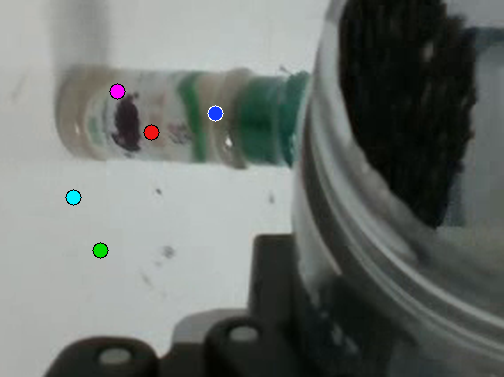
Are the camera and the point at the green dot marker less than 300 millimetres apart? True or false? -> false
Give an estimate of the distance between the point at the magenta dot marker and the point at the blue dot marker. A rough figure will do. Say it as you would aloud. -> forty-five millimetres
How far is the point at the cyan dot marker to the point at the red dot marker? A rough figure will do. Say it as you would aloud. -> fifty-two millimetres
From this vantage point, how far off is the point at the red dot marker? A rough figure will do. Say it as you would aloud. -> four hundred one millimetres
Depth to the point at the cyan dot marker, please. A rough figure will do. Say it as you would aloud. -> four hundred thirty-two millimetres
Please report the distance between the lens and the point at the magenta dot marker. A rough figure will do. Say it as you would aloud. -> four hundred nine millimetres
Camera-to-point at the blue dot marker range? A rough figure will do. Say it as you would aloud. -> three hundred eighty-six millimetres
